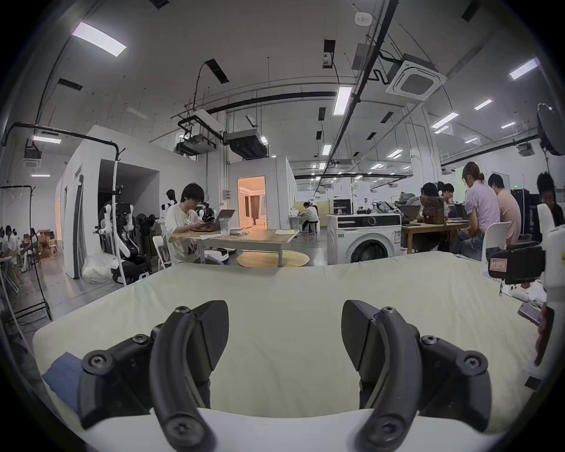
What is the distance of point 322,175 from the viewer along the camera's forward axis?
301.49 inches

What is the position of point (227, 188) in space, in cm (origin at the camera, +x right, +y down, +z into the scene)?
(-215.9, -147.3, 620.9)

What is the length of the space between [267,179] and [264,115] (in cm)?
282.1

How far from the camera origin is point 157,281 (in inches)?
26.95

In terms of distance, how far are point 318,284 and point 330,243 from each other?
891 millimetres

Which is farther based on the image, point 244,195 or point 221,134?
point 244,195

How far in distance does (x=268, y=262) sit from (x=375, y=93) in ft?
21.889

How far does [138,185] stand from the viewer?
3.870 metres

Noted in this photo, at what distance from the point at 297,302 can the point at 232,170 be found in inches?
260.41

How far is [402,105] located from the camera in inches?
176.02

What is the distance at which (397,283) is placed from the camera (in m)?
0.588

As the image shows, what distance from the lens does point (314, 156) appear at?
7.887 m

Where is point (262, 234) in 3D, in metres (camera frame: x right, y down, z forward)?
(-0.153, 0.062, 1.235)

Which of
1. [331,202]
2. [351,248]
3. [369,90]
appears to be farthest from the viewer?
[331,202]

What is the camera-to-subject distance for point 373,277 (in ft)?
2.307

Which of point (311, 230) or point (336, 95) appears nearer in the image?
point (336, 95)

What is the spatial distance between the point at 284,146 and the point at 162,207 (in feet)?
22.236

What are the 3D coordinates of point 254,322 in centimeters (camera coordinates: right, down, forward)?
(-8.4, 28.2, 43.6)

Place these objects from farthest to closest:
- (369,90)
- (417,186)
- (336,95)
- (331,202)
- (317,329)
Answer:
(331,202) → (417,186) → (369,90) → (336,95) → (317,329)

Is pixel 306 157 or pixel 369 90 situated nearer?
pixel 369 90

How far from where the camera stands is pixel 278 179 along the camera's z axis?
6.209 m

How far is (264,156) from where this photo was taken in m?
6.219

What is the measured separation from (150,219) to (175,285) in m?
3.843
